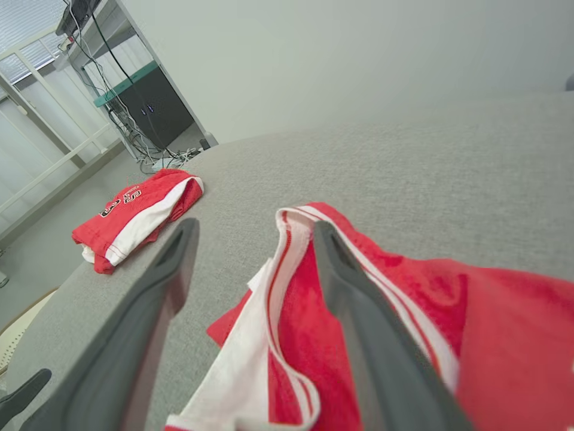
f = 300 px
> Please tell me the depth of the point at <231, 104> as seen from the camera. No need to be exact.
89 cm.
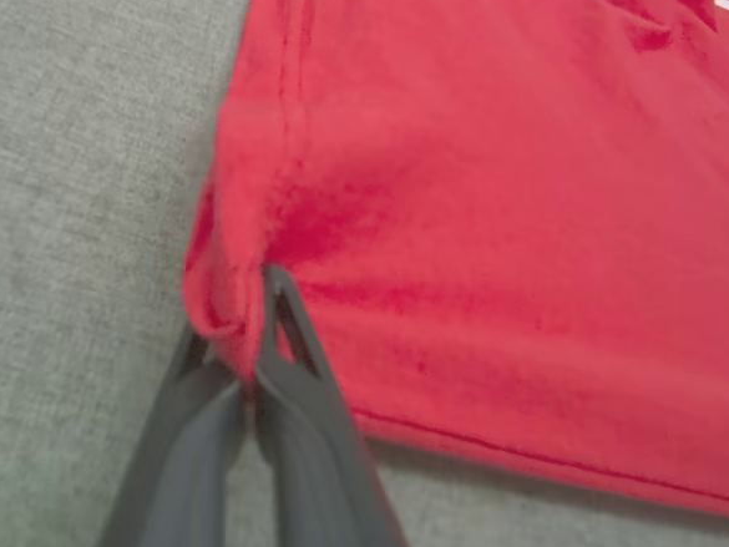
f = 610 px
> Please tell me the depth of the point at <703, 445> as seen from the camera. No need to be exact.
15 cm.
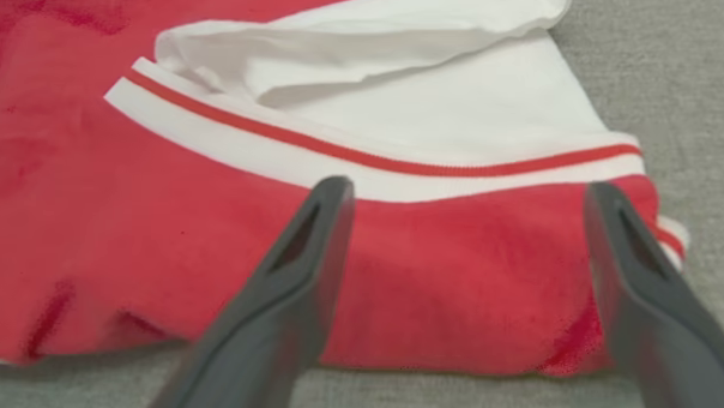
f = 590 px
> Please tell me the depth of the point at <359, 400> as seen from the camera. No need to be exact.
13 cm.
